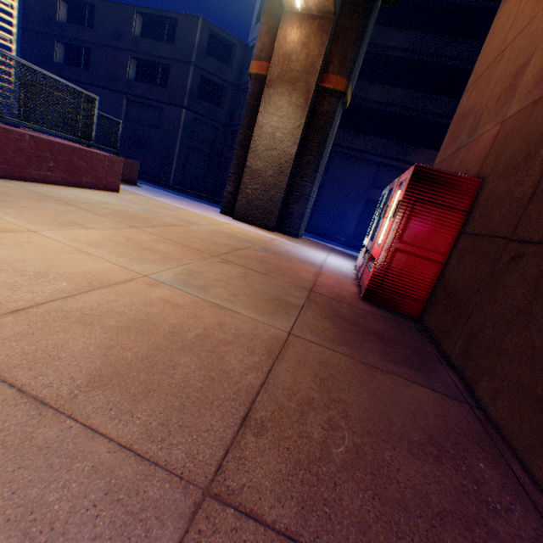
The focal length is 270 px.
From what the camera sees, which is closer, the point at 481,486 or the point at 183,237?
the point at 481,486

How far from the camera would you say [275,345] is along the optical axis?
212 cm

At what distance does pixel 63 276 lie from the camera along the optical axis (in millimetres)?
2217

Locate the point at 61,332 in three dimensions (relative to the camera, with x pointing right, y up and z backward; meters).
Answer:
(-1.22, -0.35, -1.58)

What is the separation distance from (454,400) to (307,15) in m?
9.96

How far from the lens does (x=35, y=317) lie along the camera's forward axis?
1636mm

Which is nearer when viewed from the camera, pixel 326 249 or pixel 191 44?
pixel 326 249

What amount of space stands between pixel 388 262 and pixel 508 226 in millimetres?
1533

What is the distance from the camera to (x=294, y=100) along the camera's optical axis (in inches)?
321

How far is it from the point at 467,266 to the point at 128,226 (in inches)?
188

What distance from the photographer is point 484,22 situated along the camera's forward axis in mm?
15781

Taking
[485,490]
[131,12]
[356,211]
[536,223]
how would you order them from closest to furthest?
[485,490] → [536,223] → [356,211] → [131,12]

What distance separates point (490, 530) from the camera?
1.16 meters

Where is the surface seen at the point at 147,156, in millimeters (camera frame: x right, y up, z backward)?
(-10208, 9441, -22297)

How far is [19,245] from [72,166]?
4.72 metres

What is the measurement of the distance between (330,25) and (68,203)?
8.20m

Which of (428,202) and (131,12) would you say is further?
(131,12)

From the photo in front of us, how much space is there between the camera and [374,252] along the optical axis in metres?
4.52

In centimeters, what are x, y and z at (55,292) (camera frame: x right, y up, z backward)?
(-156, -15, -196)

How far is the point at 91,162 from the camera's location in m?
6.53

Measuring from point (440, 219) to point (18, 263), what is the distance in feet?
15.3

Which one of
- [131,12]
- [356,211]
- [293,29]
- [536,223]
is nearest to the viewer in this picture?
[536,223]

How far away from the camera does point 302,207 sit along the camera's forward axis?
29.9ft
